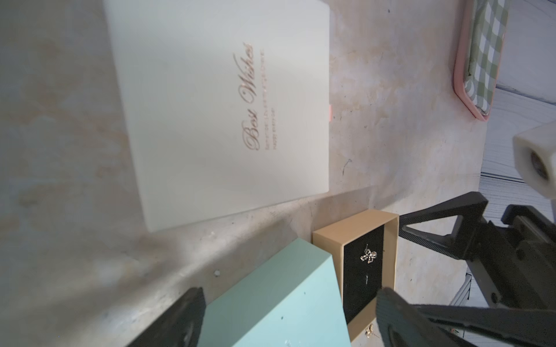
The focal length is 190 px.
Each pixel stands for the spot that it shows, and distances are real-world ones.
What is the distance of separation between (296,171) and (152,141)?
2.48 inches

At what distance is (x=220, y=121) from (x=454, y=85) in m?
0.398

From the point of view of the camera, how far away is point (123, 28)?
0.058 meters

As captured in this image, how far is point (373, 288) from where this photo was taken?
0.618 feet

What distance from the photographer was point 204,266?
114 millimetres

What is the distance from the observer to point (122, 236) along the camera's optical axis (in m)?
0.089

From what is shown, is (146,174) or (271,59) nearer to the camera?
(146,174)

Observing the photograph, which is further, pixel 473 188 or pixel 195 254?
pixel 473 188

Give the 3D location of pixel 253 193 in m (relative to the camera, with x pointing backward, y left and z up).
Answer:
(-0.089, 0.014, -0.004)

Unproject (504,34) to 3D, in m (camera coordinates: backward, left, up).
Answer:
(-0.398, -0.449, 0.290)

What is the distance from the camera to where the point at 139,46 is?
60 millimetres

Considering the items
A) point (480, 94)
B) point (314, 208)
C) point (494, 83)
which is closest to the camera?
point (314, 208)

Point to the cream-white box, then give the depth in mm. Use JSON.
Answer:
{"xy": [211, 106], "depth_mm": 74}

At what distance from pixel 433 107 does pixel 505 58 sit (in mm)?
412

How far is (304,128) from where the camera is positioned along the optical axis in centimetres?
10.1

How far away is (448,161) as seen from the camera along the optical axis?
0.346m

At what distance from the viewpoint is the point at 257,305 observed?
0.351 ft

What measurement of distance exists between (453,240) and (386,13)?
213 millimetres
